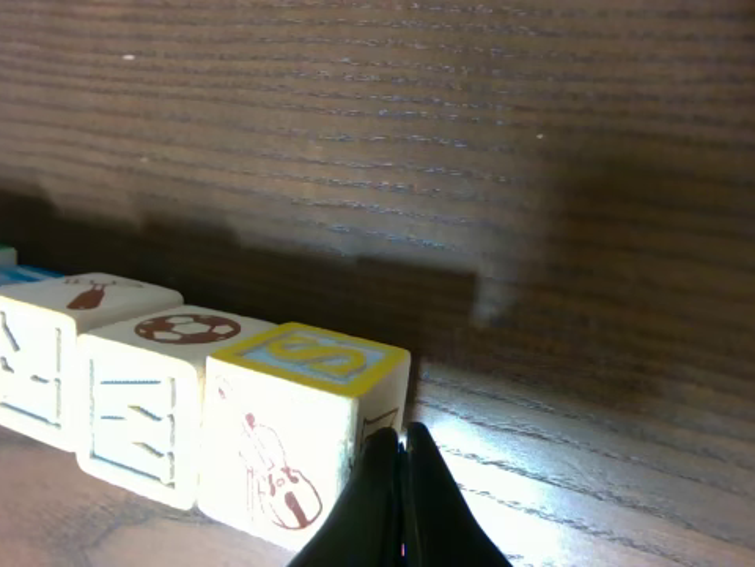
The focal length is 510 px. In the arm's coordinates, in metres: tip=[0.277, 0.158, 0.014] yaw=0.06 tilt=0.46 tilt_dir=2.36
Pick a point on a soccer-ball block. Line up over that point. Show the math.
Soccer-ball block: pixel (145, 353)
Going straight down, the gripper lands at: (420, 422)
Gap right in the picture ≈ -0.041 m
Gap up in the picture ≈ 0.022 m
Picture right, in the arm's axes = (cos(yaw), sin(yaw)) = (cos(0.06), sin(0.06)) = (0.998, 0.060)
Picture up, in the arm's axes = (-sin(yaw), cos(yaw)) = (-0.060, 0.998)
Move = gap right · picture right + gap up · picture up = -0.041 · (0.998, 0.060) + 0.022 · (-0.060, 0.998) = (-0.042, 0.019) m
Goal = tip + move = (0.277, 0.158) + (-0.042, 0.019) = (0.235, 0.177) m
Length of the move = √((-0.042)² + 0.019²) = 0.046 m
Lined up to begin with (within 0.02 m)? 0.046 ≥ 0.02, so no
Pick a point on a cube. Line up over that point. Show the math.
Cube: pixel (305, 385)
Going straight down, the gripper lands at: (420, 422)
Gap right in the picture ≈ -0.009 m
Gap up in the picture ≈ 0.020 m
Picture right, in the arm's axes = (cos(yaw), sin(yaw)) = (cos(0.06), sin(0.06)) = (0.998, 0.060)
Picture up, in the arm's axes = (-sin(yaw), cos(yaw)) = (-0.060, 0.998)
Move = gap right · picture right + gap up · picture up = -0.009 · (0.998, 0.060) + 0.020 · (-0.060, 0.998) = (-0.010, 0.019) m
Goal = tip + move = (0.277, 0.158) + (-0.010, 0.019) = (0.267, 0.177) m
Length of the move = √((-0.010)² + 0.019²) = 0.021 m
Lined up to begin with (within 0.02 m)? 0.021 ≥ 0.02, so no
